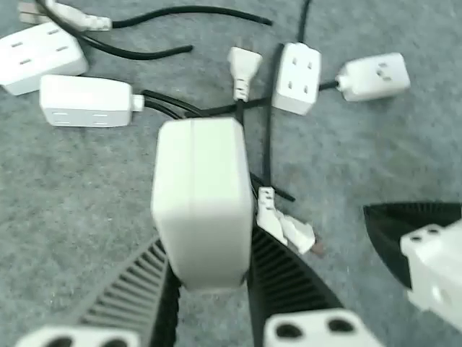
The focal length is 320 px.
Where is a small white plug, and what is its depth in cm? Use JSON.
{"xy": [377, 76], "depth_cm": 26.1}
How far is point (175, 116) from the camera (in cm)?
22.8
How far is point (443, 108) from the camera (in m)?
0.300
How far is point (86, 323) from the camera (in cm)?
7.5
